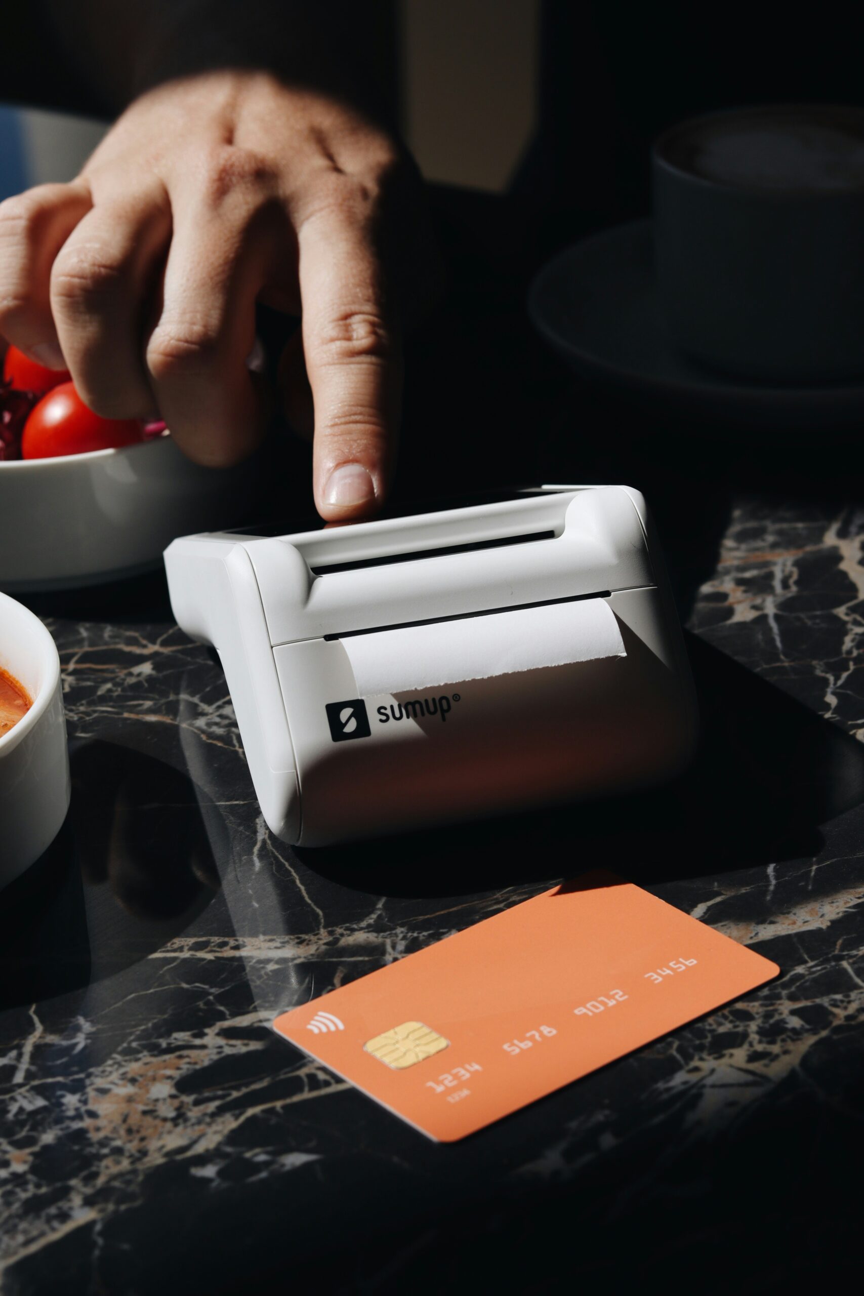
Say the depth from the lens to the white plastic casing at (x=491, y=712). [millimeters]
332 mm.
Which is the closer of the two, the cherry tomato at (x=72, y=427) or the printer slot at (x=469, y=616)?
The printer slot.
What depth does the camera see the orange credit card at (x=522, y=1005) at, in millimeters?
306 mm.
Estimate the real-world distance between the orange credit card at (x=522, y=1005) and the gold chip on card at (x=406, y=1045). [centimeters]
2 cm.
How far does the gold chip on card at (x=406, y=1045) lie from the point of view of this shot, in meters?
0.30 m.
